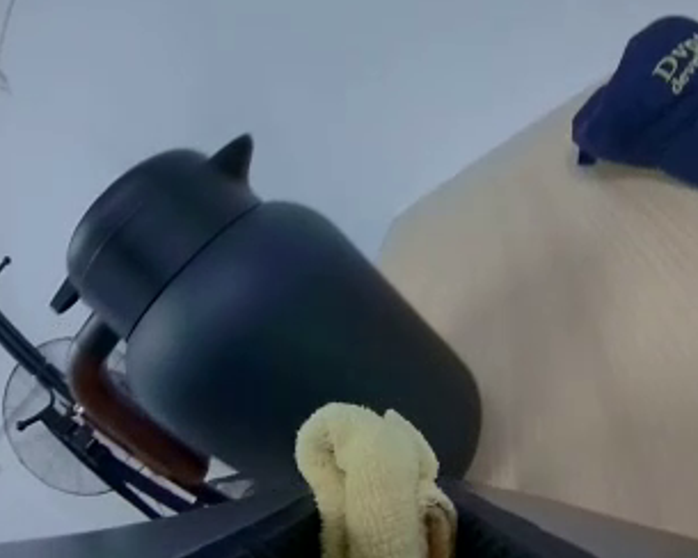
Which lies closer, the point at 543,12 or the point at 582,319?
the point at 582,319

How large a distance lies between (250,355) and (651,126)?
0.319 m

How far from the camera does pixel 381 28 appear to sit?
0.626 meters

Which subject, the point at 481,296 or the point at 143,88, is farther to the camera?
the point at 143,88

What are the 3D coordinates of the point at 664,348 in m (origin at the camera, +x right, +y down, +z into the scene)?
(0.157, 0.033, 0.131)

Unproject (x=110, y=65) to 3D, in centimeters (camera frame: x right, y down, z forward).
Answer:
(-67.5, -60.5, 81.8)

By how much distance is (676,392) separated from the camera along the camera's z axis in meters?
0.112

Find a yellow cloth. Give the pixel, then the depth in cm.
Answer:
[365,529], 6.7 cm

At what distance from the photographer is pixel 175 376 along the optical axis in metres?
0.126

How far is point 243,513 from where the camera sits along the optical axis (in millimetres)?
73

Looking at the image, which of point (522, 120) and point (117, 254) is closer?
point (117, 254)

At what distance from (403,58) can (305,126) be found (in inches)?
10.54

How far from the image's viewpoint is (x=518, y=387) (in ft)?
0.624

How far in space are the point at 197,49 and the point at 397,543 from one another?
3.258 feet

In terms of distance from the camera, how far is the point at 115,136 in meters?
0.939

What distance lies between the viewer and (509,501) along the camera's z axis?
0.073 meters

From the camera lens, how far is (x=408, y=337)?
0.157 m

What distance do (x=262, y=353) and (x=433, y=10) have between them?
738mm
